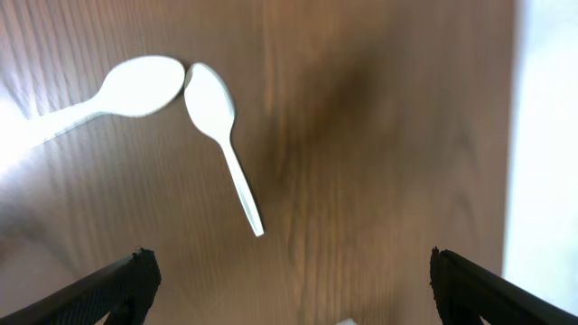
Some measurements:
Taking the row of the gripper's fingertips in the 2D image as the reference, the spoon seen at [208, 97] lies above it.
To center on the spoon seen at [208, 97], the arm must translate left.
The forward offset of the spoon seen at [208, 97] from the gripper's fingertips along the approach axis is 17.8 cm.
